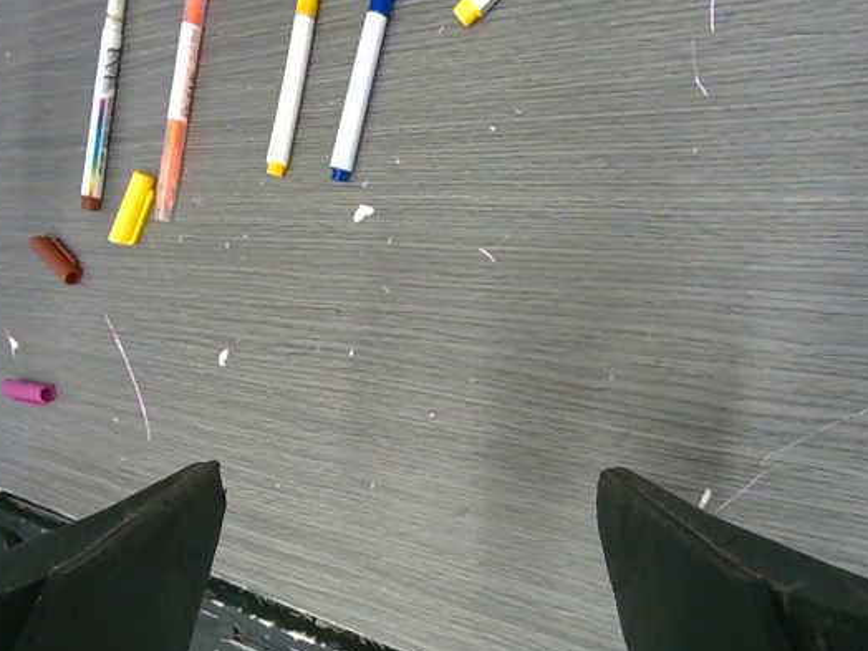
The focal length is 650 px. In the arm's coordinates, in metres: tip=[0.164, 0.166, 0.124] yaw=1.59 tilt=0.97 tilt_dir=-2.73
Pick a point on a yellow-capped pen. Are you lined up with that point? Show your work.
Yellow-capped pen: pixel (277, 169)
Where the gripper would land, going straight down: (558, 445)
Offset right in the image ~ -0.133 m
Offset up in the image ~ 0.127 m
Image right, in the arm's axes = (cos(yaw), sin(yaw)) = (cos(1.59), sin(1.59)) = (-0.019, 1.000)
Image up, in the arm's axes = (-sin(yaw), cos(yaw)) = (-1.000, -0.019)
Move = offset right * image right + offset up * image up = -0.133 * (-0.019, 1.000) + 0.127 * (-1.000, -0.019) = (-0.124, -0.135) m
Goal = tip + move = (0.164, 0.166) + (-0.124, -0.135) = (0.040, 0.031) m
Distance to move = sqrt((-0.124)**2 + (-0.135)**2) = 0.183 m
Lined up (within 0.02 m)? 0.183 >= 0.02, so no
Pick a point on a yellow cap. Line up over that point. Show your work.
Yellow cap: pixel (136, 204)
Where the gripper would land, going straight down: (558, 445)
Offset right in the image ~ -0.230 m
Offset up in the image ~ 0.123 m
Image right, in the arm's axes = (cos(yaw), sin(yaw)) = (cos(1.59), sin(1.59)) = (-0.019, 1.000)
Image up, in the arm's axes = (-sin(yaw), cos(yaw)) = (-1.000, -0.019)
Move = offset right * image right + offset up * image up = -0.230 * (-0.019, 1.000) + 0.123 * (-1.000, -0.019) = (-0.119, -0.232) m
Goal = tip + move = (0.164, 0.166) + (-0.119, -0.232) = (0.045, -0.066) m
Distance to move = sqrt((-0.119)**2 + (-0.232)**2) = 0.261 m
Lined up to begin with (within 0.02 m)? 0.261 >= 0.02, so no
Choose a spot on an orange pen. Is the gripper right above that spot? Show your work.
Orange pen: pixel (188, 53)
Where the gripper would land, going straight down: (558, 445)
Offset right in the image ~ -0.190 m
Offset up in the image ~ 0.195 m
Image right, in the arm's axes = (cos(yaw), sin(yaw)) = (cos(1.59), sin(1.59)) = (-0.019, 1.000)
Image up, in the arm's axes = (-sin(yaw), cos(yaw)) = (-1.000, -0.019)
Move = offset right * image right + offset up * image up = -0.190 * (-0.019, 1.000) + 0.195 * (-1.000, -0.019) = (-0.191, -0.194) m
Goal = tip + move = (0.164, 0.166) + (-0.191, -0.194) = (-0.027, -0.028) m
Distance to move = sqrt((-0.191)**2 + (-0.194)**2) = 0.272 m
Lined up (within 0.02 m)? 0.272 >= 0.02, so no
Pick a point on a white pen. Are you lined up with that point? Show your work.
White pen: pixel (111, 45)
Where the gripper would land, going straight down: (558, 445)
Offset right in the image ~ -0.250 m
Offset up in the image ~ 0.215 m
Image right, in the arm's axes = (cos(yaw), sin(yaw)) = (cos(1.59), sin(1.59)) = (-0.019, 1.000)
Image up, in the arm's axes = (-sin(yaw), cos(yaw)) = (-1.000, -0.019)
Move = offset right * image right + offset up * image up = -0.250 * (-0.019, 1.000) + 0.215 * (-1.000, -0.019) = (-0.210, -0.254) m
Goal = tip + move = (0.164, 0.166) + (-0.210, -0.254) = (-0.046, -0.088) m
Distance to move = sqrt((-0.210)**2 + (-0.254)**2) = 0.330 m
Lined up (within 0.02 m)? 0.330 >= 0.02, so no
